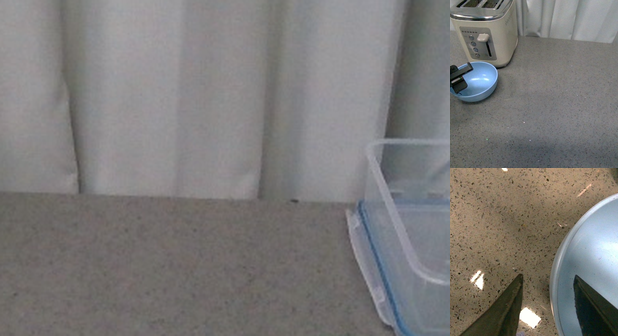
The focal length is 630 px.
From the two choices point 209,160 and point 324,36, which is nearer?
point 324,36

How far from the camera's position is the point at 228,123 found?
2.054 feet

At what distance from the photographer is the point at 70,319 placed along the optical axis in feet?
1.629

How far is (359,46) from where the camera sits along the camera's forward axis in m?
0.594

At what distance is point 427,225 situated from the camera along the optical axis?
64.4cm

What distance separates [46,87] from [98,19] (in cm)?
8.6

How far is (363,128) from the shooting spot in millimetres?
633

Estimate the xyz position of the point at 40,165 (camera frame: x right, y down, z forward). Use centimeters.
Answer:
(-19.3, -0.3, 64.2)

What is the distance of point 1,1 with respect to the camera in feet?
1.817

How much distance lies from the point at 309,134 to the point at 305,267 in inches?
5.53

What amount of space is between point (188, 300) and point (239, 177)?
17.2cm

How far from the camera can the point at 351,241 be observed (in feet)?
2.007

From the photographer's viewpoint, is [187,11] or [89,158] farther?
[89,158]

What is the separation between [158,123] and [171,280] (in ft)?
0.532

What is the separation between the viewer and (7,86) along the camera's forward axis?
0.597 m

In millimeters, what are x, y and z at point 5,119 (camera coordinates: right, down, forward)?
(-221, -49, 615)

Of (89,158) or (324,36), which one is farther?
(89,158)

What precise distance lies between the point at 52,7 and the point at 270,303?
0.328m

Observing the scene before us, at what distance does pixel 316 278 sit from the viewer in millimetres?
560

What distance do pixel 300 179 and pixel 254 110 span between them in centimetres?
9.5

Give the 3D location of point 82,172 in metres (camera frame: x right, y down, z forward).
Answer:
(-0.152, 0.005, 0.659)
